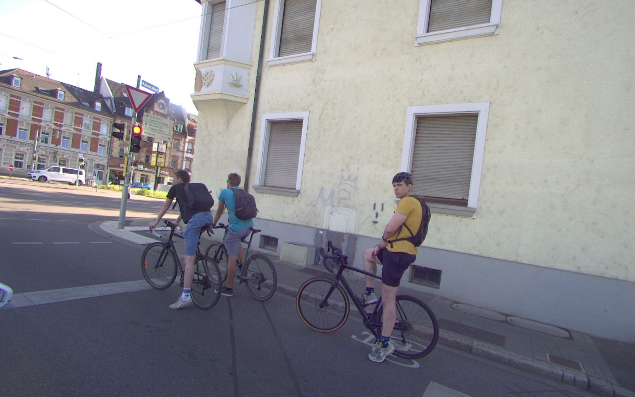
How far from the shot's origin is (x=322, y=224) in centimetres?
777

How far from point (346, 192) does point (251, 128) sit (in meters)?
3.43

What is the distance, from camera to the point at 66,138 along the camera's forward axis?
4940 cm

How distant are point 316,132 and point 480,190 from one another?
3.89 meters

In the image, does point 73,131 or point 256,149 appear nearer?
point 256,149

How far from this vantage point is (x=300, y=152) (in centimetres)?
820

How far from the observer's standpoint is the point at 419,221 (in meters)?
3.44

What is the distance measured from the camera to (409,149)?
6.77 metres

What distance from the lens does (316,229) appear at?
7.77 meters

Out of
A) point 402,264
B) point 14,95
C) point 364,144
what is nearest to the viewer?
point 402,264

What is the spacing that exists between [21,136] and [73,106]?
792 centimetres

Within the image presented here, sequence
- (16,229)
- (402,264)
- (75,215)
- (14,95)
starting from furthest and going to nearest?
(14,95)
(75,215)
(16,229)
(402,264)

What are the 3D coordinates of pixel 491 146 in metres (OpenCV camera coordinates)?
(3.18, -1.09, 6.02)

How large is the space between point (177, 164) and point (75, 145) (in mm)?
17683

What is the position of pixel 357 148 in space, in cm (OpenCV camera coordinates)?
(88, -129, 738)

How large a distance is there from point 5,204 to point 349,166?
13.5 meters

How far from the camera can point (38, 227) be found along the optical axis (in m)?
8.70

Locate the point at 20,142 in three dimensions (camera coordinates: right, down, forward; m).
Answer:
(-40.78, -8.54, 44.58)

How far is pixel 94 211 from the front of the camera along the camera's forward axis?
14201 mm

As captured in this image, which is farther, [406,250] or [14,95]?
[14,95]

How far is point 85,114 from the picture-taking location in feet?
167

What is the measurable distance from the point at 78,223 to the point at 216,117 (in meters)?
5.62

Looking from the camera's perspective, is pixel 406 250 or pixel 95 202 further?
pixel 95 202
